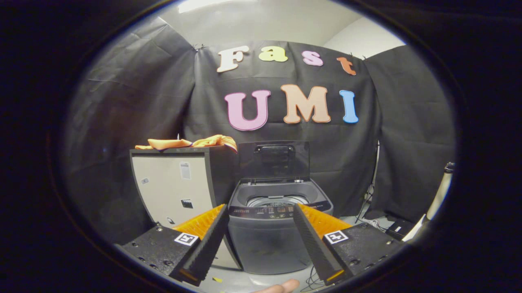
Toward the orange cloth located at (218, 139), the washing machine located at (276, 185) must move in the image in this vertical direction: up.
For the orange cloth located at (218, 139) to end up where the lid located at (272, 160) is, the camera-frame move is 20.5 centimeters right, 9.5 centimeters down and 16.7 centimeters forward.
